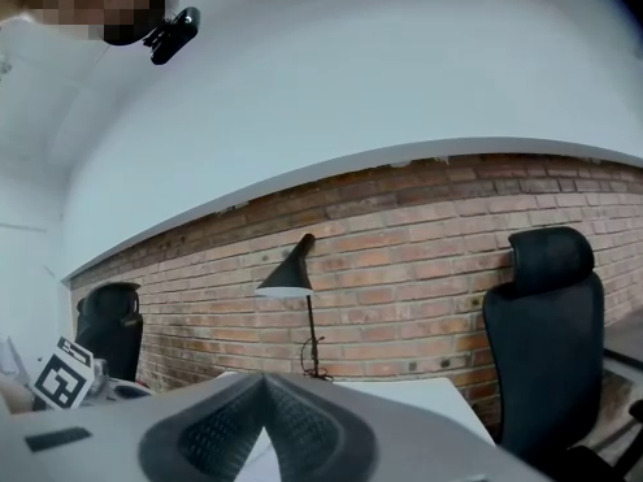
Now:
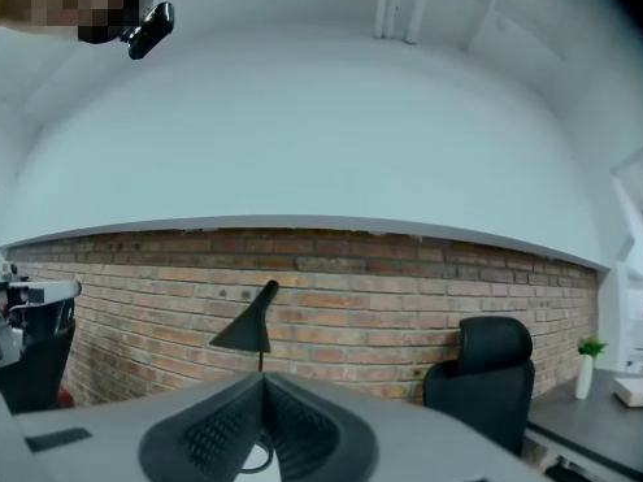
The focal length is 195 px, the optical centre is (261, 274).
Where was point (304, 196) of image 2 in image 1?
[316, 147]
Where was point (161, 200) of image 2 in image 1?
[193, 190]
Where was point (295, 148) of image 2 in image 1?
[296, 108]
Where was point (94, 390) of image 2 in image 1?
[167, 375]
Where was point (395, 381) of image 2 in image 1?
[453, 314]
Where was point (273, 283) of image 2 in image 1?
[308, 237]
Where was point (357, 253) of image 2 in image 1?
[385, 189]
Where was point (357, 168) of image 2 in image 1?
[359, 107]
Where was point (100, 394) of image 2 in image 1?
[173, 377]
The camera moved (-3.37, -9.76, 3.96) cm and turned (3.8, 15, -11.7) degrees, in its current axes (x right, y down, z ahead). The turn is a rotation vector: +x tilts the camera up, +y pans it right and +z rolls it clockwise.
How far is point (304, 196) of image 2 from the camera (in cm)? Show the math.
Same point in image 1: (316, 147)
Lens distortion: too large to triangulate
Depth ~ 55.1 cm
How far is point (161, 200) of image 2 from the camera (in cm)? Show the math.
Same point in image 1: (193, 190)
Lens distortion: too large to triangulate
Depth ~ 64.6 cm
